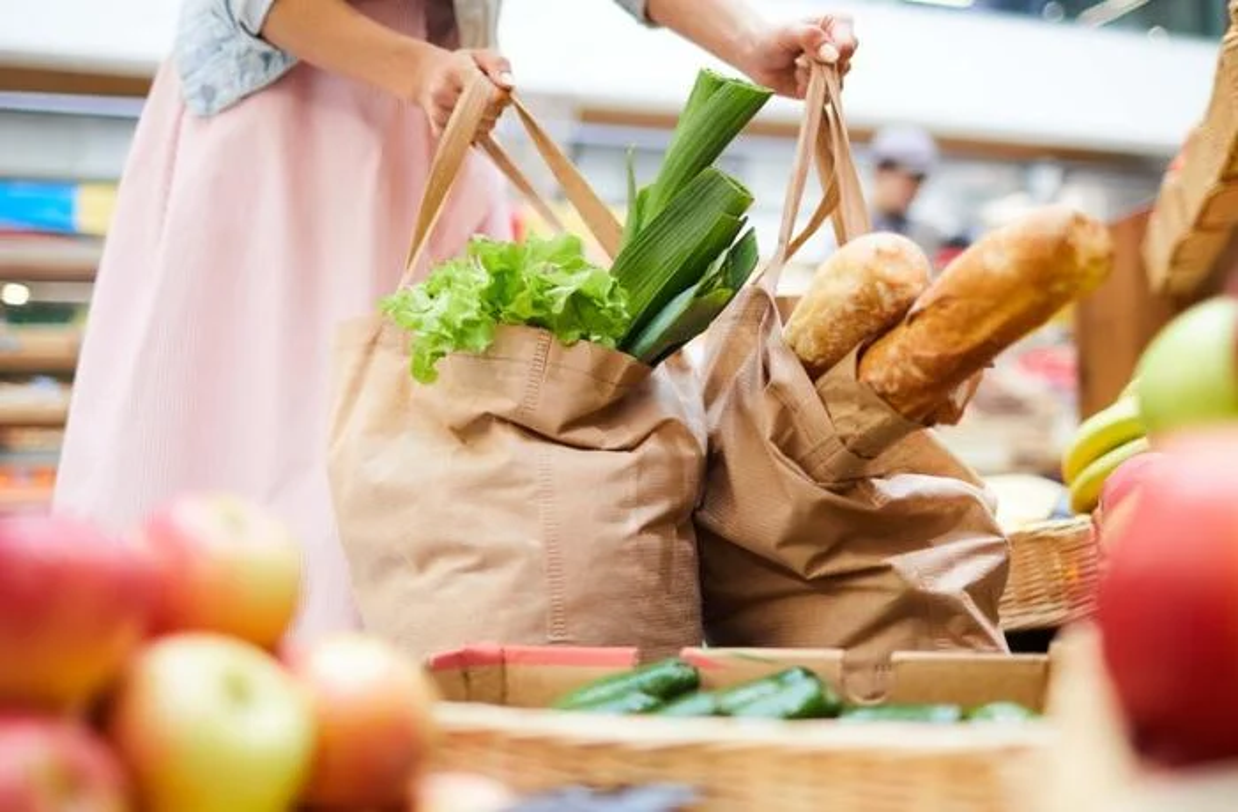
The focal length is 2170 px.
estimated depth of the crusty bread loaf seen at <987, 306> (m):
2.0
estimated 3D distance, the leek seen at <688, 223> to the crusty bread loaf seen at <987, 306> (m):
0.4
the crusty bread loaf seen at <987, 306> aperture needed (m):
0.1
